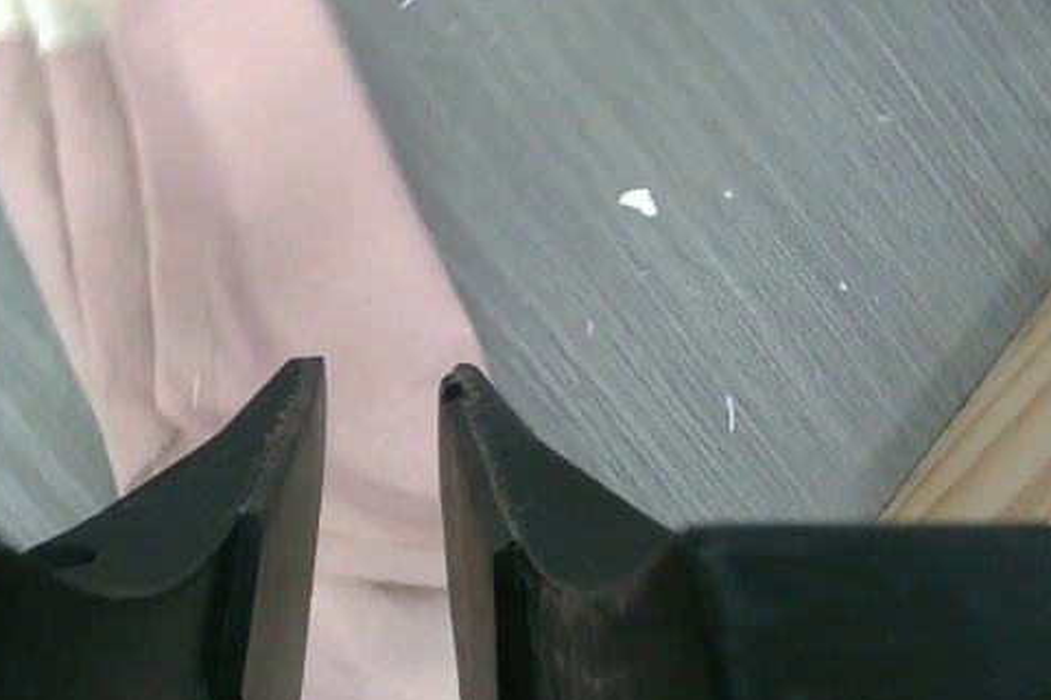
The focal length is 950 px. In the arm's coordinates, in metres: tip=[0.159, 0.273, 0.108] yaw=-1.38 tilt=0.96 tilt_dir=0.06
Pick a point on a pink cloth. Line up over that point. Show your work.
Pink cloth: pixel (184, 147)
Where the gripper would land: (315, 368)
Offset right in the picture ≈ -0.033 m
Offset up in the picture ≈ 0.053 m
Picture right, in the arm's axes = (cos(yaw), sin(yaw)) = (cos(-1.38), sin(-1.38)) = (0.190, -0.982)
Picture up, in the arm's axes = (-sin(yaw), cos(yaw)) = (0.982, 0.190)
Move = offset right × picture right + offset up × picture up = -0.033 × (0.190, -0.982) + 0.053 × (0.982, 0.190) = (0.046, 0.042) m
Goal = tip + move = (0.159, 0.273) + (0.046, 0.042) = (0.205, 0.315) m
Distance to move = √(0.046² + 0.042²) = 0.062 m
Lined up to begin with (within 0.02 m)? 0.062 ≥ 0.02, so no
